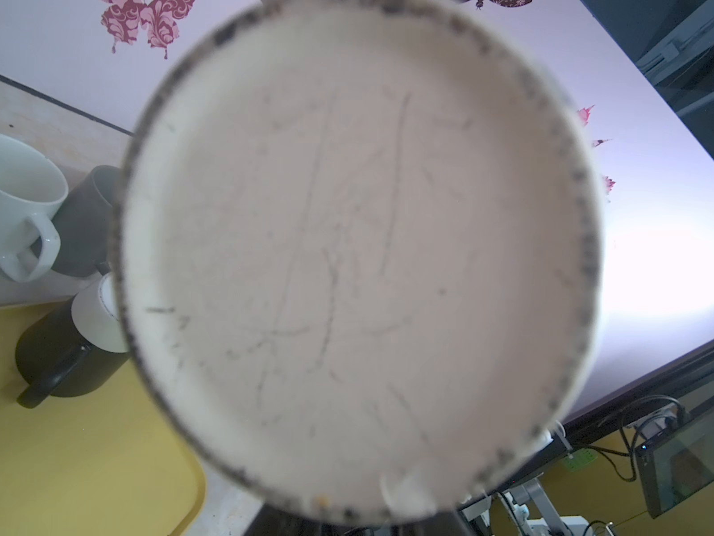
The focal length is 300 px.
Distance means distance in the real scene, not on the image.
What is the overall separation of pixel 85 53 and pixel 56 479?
60.8 centimetres

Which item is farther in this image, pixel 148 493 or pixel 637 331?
pixel 637 331

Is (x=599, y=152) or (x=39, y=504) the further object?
(x=599, y=152)

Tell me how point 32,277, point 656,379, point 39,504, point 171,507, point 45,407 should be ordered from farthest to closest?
point 656,379 → point 171,507 → point 32,277 → point 45,407 → point 39,504

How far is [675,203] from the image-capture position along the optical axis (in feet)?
1.99

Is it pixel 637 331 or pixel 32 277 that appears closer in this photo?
pixel 32 277

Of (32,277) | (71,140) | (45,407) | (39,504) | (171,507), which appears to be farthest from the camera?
(71,140)

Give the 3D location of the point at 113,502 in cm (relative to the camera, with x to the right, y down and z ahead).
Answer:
(-23.1, 20.7, 28.9)

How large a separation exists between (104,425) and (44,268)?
16.3 centimetres

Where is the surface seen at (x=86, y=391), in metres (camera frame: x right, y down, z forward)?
(-0.278, 0.117, 0.310)

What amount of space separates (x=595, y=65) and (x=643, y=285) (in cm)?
44.1

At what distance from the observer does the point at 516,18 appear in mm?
652

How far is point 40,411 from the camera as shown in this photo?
27.7cm

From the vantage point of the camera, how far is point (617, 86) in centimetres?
61.7

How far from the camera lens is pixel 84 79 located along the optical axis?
525 mm

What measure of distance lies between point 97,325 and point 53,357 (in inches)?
1.96

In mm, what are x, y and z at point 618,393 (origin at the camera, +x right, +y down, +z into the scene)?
(531, 236, 625)

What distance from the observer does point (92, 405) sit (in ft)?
1.03

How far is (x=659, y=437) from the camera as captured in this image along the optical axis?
467 mm

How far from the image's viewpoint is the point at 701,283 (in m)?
0.60

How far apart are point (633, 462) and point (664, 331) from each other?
271 mm

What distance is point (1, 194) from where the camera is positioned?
261 mm

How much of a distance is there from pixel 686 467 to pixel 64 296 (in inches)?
38.99
